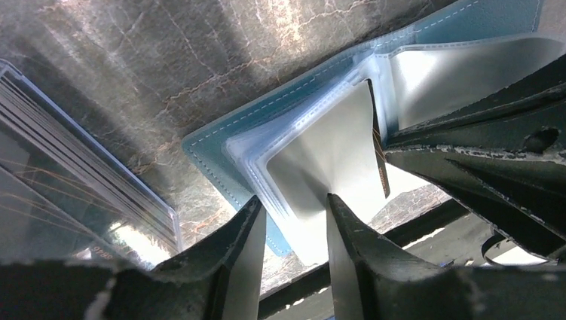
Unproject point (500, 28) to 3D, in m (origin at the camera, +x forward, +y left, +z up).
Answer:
(0.137, -0.096, 0.058)

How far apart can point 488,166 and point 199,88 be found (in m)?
0.11

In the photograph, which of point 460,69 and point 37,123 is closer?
point 37,123

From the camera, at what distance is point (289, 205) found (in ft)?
0.51

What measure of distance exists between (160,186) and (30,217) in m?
0.05

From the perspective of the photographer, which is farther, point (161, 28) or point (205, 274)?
point (161, 28)

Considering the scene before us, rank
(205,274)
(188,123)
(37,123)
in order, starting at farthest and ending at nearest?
(188,123) > (37,123) > (205,274)

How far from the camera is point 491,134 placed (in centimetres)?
10.5

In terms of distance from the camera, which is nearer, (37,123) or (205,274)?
(205,274)

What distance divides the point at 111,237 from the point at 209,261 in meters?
0.06

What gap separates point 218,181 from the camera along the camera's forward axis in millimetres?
149

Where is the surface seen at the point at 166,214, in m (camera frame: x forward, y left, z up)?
(0.146, 0.051, -0.024)

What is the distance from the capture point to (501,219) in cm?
13.0

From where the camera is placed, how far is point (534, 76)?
0.10m

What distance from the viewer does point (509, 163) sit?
0.11 meters

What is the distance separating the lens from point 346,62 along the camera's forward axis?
130 mm

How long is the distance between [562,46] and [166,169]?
0.20 metres

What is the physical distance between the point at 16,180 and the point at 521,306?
11.6 centimetres

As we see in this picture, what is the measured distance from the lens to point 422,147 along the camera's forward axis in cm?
13.2

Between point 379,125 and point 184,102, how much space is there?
0.08 m

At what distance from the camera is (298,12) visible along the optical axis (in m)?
0.11

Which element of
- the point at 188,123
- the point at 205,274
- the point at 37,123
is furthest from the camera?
the point at 188,123

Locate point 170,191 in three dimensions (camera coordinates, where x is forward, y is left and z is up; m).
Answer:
(0.147, 0.049, -0.014)
